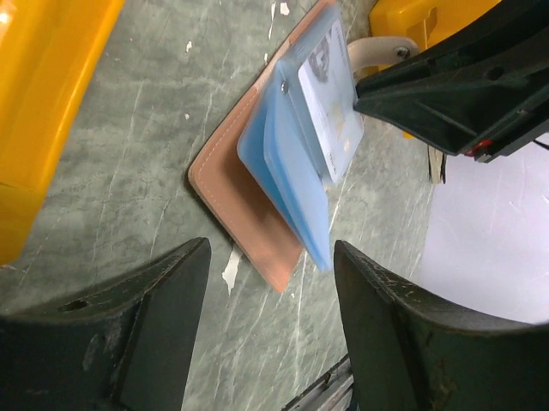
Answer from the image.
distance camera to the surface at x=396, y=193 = 426mm
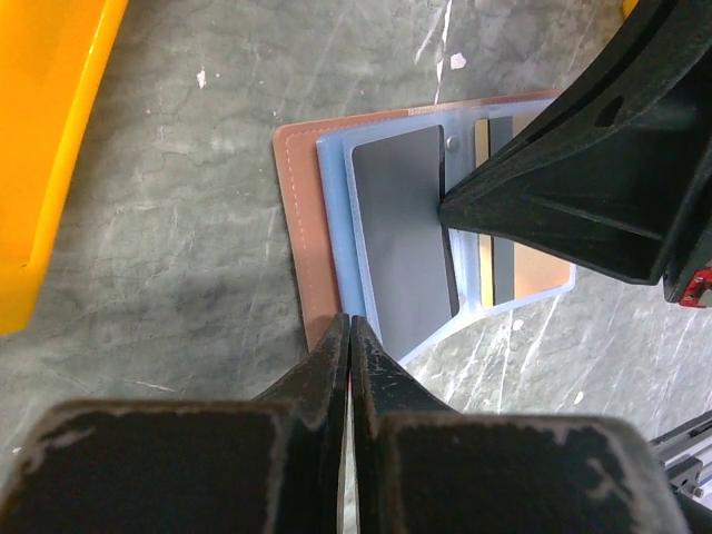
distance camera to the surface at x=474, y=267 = 198mm
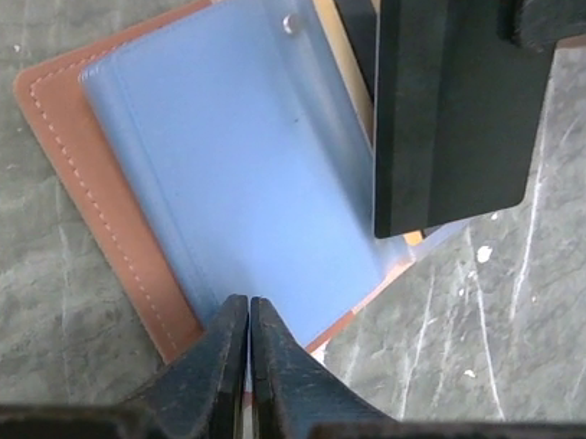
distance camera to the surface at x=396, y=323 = 198mm
